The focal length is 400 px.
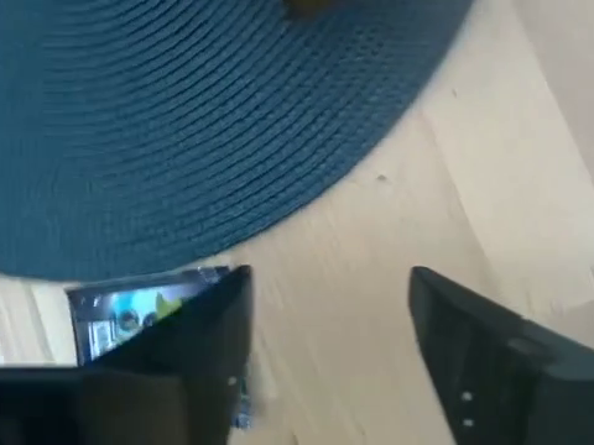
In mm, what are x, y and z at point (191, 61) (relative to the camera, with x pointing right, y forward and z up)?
(-45, 169, 68)

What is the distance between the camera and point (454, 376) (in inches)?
3.18

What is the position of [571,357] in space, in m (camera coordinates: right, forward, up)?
(0.042, 0.060, -0.021)

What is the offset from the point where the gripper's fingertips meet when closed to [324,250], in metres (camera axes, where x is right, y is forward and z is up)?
(-0.001, 0.049, 0.007)

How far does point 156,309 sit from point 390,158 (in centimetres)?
11.1

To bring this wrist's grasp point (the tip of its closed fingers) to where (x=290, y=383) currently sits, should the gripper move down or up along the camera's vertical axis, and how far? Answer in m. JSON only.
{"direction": "down", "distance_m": 0.045}

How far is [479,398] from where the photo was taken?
0.237 feet

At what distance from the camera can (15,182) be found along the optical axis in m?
0.179

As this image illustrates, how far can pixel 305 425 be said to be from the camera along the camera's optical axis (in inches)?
6.14

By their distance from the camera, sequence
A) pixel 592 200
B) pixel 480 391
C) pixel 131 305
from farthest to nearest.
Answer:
pixel 131 305
pixel 592 200
pixel 480 391

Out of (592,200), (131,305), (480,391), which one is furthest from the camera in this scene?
(131,305)

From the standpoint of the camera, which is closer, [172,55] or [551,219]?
[551,219]

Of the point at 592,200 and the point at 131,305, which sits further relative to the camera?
the point at 131,305

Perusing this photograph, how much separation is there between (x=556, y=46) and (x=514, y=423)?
14.5 cm

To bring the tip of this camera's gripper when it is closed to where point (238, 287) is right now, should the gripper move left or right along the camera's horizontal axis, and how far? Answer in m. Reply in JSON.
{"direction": "left", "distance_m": 0.024}

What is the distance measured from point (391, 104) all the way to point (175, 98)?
9.0 centimetres

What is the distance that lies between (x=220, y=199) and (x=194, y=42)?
0.068m

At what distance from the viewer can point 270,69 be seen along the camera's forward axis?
16.3 centimetres

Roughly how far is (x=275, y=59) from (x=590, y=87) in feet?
0.392

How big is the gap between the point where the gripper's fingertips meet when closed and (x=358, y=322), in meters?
0.051

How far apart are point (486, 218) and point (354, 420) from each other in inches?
3.61

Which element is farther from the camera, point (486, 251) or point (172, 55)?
point (172, 55)

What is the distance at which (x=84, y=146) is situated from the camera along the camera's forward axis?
17.4 centimetres

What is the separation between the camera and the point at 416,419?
0.489ft

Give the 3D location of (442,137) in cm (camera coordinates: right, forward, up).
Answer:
(5.6, 15.3, 3.3)

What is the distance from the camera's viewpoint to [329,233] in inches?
6.23

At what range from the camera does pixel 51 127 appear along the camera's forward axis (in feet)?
0.583
